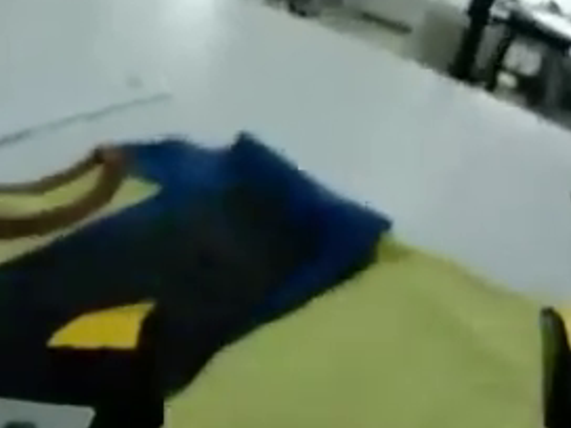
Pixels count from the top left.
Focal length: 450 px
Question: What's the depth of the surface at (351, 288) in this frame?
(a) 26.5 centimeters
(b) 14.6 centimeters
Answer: (a) 26.5 centimeters

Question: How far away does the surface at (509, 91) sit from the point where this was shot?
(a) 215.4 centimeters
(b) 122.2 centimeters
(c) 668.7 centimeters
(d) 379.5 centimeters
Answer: (a) 215.4 centimeters

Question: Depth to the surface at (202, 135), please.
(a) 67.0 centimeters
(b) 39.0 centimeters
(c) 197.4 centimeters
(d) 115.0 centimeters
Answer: (b) 39.0 centimeters

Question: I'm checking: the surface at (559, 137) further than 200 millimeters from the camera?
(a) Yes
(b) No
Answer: (a) Yes

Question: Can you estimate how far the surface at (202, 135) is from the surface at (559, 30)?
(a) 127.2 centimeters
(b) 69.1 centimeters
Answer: (b) 69.1 centimeters

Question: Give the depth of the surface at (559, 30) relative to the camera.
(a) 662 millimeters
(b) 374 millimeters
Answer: (a) 662 millimeters

